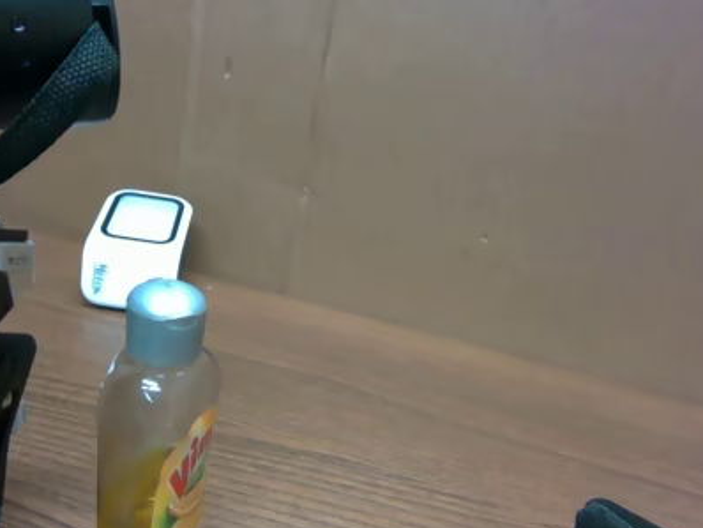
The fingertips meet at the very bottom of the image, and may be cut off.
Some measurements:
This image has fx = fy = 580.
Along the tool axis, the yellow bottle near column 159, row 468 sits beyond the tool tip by 11 cm.
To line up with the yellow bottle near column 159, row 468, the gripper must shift left.
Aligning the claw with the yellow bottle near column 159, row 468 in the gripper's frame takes 6 cm left and 8 cm down.
